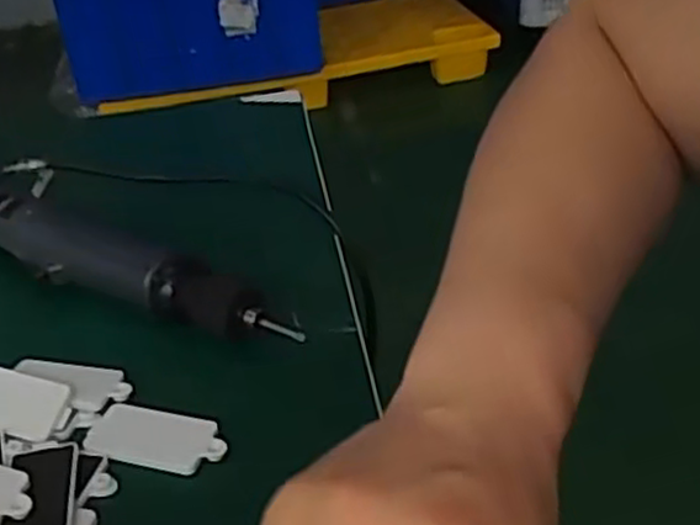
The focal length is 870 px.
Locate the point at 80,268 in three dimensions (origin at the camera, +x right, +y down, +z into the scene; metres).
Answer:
(-0.160, 0.003, 0.509)

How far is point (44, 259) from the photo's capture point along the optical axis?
520 mm

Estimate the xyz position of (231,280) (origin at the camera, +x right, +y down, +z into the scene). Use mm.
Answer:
(-67, 10, 487)

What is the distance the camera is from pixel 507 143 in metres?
0.370

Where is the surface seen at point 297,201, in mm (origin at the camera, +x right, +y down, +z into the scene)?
(-35, -41, 577)

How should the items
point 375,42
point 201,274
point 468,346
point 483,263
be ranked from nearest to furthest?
point 468,346 < point 483,263 < point 201,274 < point 375,42

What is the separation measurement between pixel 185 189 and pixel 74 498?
0.869ft

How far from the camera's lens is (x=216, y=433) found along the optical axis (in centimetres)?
41.3

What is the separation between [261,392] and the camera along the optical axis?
1.407ft

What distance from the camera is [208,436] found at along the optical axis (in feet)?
1.350

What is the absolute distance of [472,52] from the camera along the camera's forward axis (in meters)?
2.488

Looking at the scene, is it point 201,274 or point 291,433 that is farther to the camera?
point 201,274

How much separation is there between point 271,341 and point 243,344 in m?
0.015

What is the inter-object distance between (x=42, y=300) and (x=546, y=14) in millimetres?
2193

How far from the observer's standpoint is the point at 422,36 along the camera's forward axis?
101.46 inches

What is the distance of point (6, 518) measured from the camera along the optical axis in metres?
0.367

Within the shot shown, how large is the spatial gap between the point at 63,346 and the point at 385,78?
2053 millimetres

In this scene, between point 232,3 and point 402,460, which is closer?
point 402,460

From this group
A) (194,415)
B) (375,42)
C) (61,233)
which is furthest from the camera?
(375,42)

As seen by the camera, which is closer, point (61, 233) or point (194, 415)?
point (194, 415)

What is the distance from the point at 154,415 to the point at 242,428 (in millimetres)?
47

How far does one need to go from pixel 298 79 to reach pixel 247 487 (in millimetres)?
1943

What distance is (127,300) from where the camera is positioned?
484mm
